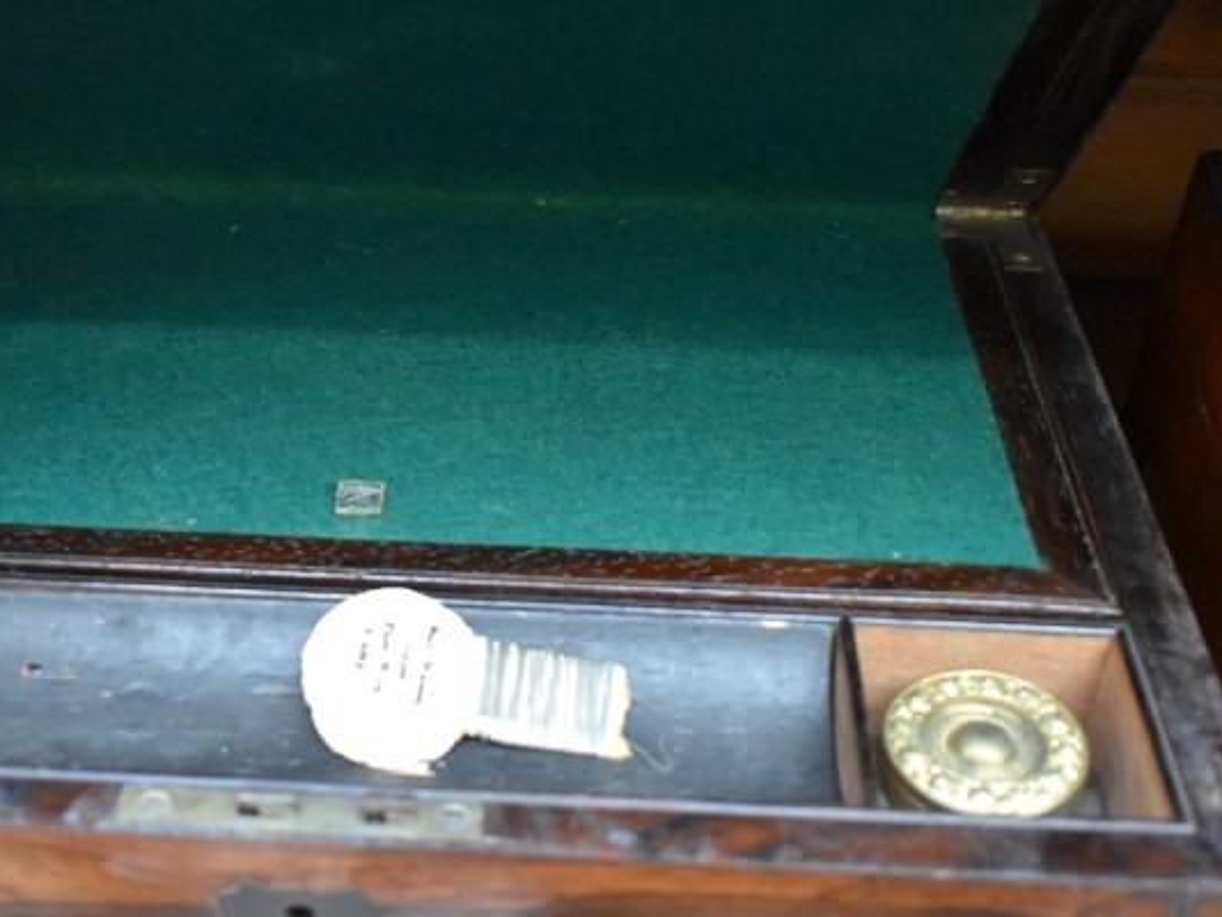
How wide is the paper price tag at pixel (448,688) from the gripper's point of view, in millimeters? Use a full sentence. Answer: The paper price tag at pixel (448,688) is approximately 30 millimeters in width.
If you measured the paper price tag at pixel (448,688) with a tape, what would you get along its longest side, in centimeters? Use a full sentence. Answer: A ruler laid along the paper price tag at pixel (448,688) would read about 6.5 centimeters.
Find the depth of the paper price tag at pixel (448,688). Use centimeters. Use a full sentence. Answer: From the viewpoint of this photo, the paper price tag at pixel (448,688) is 43.5 centimeters away.
